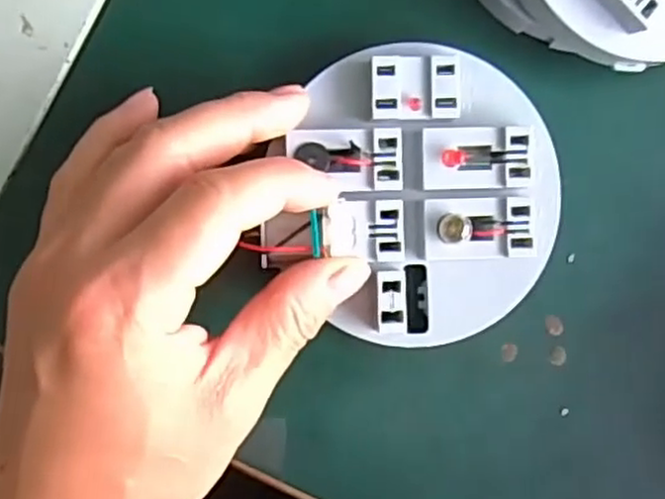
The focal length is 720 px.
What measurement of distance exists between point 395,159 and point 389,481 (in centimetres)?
11.8

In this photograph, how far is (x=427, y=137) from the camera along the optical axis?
246 mm

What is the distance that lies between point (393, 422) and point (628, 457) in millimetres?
91

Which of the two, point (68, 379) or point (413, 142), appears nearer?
point (68, 379)

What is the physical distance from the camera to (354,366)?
26.6 centimetres

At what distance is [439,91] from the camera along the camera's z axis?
0.797ft

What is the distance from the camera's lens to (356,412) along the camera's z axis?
26.6 centimetres

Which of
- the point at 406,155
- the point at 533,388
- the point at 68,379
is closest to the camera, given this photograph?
the point at 68,379

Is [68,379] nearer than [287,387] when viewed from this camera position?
Yes

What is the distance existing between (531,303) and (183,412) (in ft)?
0.44

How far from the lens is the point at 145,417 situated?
200 millimetres

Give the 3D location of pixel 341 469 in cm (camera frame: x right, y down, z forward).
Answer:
(0.3, 8.1, 26.5)

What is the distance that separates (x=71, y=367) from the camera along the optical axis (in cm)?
19.0

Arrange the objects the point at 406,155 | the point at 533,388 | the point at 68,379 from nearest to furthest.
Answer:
1. the point at 68,379
2. the point at 406,155
3. the point at 533,388

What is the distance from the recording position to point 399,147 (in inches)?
9.60

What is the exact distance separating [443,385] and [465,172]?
7.9cm

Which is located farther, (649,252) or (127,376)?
(649,252)

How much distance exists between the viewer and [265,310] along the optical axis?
224 millimetres

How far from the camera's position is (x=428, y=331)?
0.26 meters

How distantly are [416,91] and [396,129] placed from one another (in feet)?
0.05

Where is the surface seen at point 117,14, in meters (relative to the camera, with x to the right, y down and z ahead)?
(-0.078, -0.085, 0.261)

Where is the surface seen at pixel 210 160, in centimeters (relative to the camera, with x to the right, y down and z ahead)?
(-3.7, -2.7, 21.9)

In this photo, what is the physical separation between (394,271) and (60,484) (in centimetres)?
12.1
